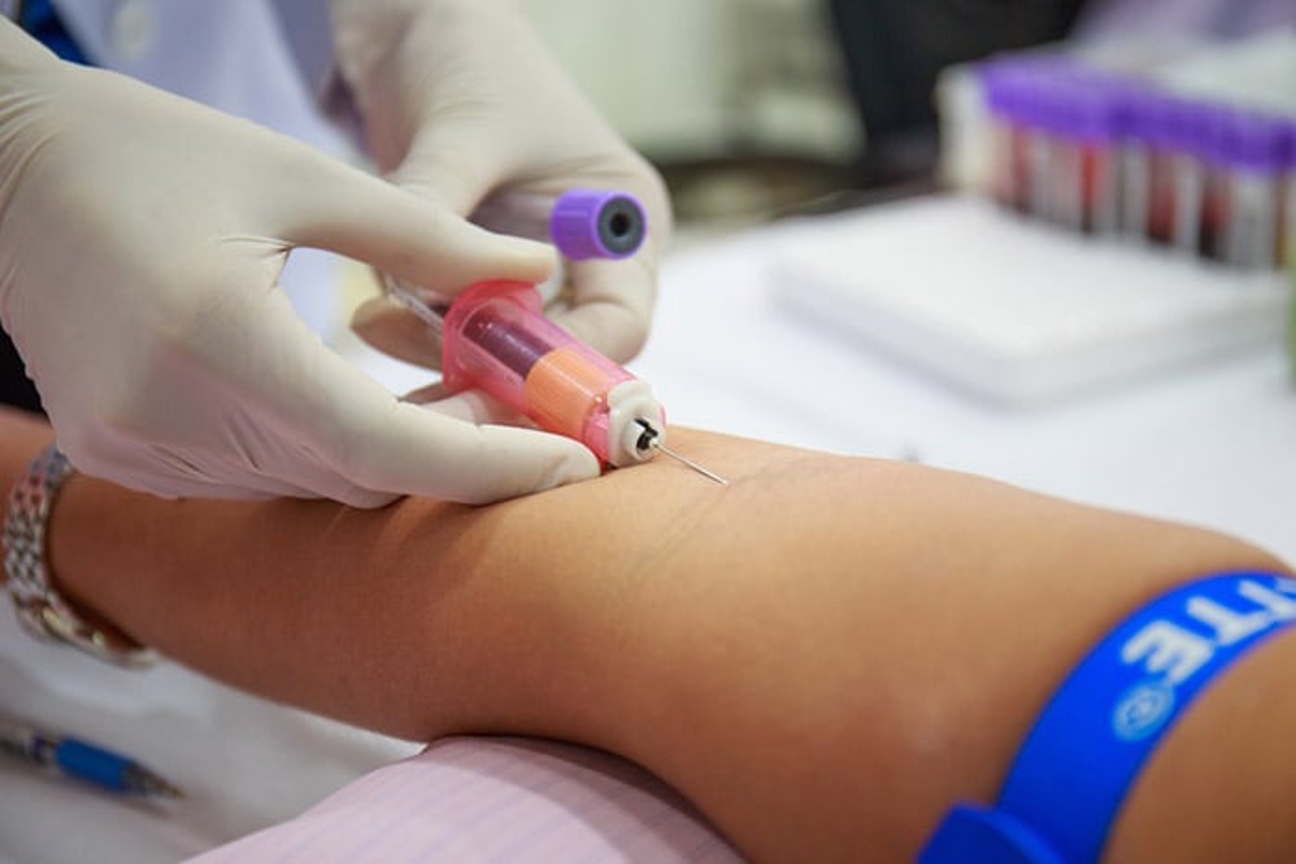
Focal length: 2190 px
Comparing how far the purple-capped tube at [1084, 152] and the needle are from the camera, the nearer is the needle.
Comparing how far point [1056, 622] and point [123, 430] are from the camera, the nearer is point [1056, 622].
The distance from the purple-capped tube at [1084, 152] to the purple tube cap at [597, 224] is 349 millimetres.
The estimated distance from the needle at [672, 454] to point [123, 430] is 118 millimetres.
